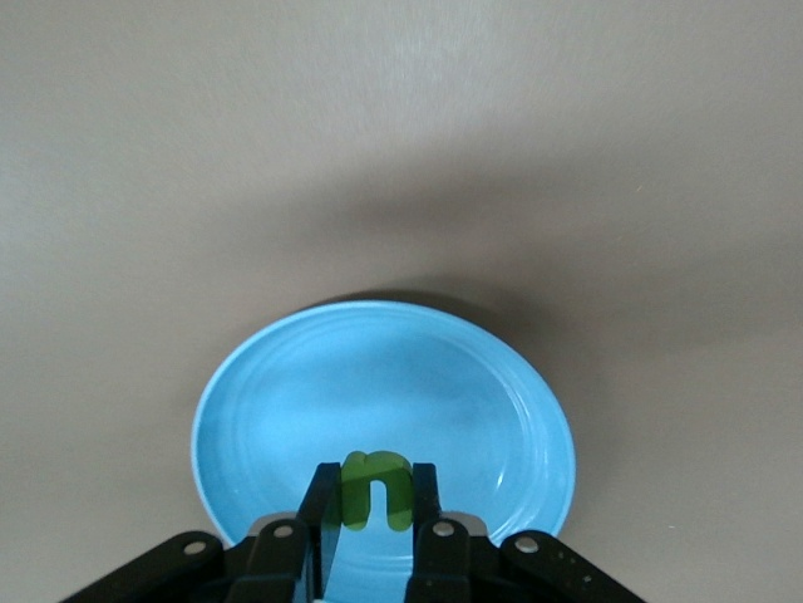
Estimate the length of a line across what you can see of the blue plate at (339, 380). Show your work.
True size ≈ 18.4 cm
Edges: (195, 422), (566, 422)
Size in pixels = 566 - 195 = 371 px
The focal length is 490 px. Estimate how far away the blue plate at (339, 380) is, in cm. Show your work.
Distance from the camera = focal length × true size / size in pixels = 490 × 18.4 / 371 = 24.3 cm
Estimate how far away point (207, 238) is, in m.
0.236
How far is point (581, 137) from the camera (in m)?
0.210
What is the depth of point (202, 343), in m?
0.257
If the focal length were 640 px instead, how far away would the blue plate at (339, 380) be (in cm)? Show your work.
Distance from the camera = focal length × true size / size in pixels = 640 × 18.4 / 371 = 31.7 cm
